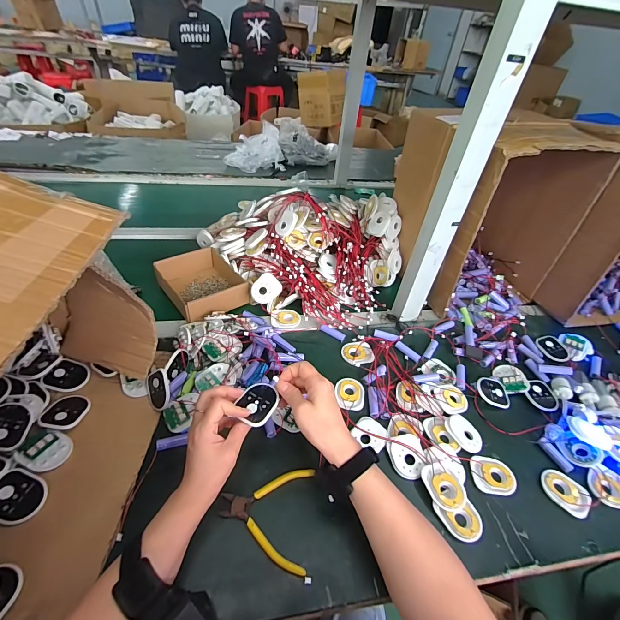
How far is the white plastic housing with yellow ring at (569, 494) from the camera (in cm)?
45.2
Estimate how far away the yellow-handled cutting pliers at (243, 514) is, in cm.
40.8
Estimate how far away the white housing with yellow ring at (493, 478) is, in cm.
46.6
